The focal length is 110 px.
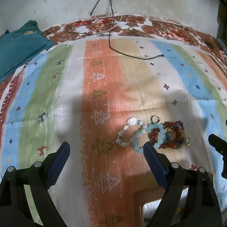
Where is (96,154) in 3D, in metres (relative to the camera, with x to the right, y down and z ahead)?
(-0.031, 0.076, 0.187)

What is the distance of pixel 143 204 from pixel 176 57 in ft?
1.707

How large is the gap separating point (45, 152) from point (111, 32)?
0.619 metres

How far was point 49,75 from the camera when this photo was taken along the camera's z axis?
11.97 inches

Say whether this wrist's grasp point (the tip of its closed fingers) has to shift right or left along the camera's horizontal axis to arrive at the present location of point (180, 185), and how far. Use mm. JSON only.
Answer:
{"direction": "right", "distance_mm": 54}

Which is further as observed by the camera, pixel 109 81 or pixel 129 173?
pixel 109 81

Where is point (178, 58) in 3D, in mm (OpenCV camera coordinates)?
(287, -236, 360)

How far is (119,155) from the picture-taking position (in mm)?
188

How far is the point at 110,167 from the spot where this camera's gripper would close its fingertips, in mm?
75

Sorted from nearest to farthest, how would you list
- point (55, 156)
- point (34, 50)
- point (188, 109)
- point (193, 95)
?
point (55, 156)
point (188, 109)
point (193, 95)
point (34, 50)

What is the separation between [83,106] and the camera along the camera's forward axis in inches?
9.37

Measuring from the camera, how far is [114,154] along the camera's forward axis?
0.623 ft

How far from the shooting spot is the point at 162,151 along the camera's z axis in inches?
7.62

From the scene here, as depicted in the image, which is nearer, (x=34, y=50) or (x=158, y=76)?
(x=158, y=76)

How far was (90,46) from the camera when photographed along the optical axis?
384 mm

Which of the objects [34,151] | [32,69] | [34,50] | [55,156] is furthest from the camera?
[34,50]

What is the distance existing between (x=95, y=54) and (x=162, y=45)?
1.126 ft

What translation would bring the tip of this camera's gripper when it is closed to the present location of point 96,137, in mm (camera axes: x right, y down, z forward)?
(-24, 11, 76)

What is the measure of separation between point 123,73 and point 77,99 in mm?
153

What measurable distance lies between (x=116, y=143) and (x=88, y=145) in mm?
54

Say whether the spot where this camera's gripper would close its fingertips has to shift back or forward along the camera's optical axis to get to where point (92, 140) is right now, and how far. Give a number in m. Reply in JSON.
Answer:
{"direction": "forward", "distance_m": 0.072}

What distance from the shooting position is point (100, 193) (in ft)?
0.483

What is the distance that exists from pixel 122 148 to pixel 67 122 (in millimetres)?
127

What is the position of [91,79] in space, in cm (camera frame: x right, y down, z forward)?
(-6.0, -9.4, 28.4)

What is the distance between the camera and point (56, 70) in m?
0.315

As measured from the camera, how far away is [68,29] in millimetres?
502

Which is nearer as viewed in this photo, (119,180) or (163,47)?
(119,180)
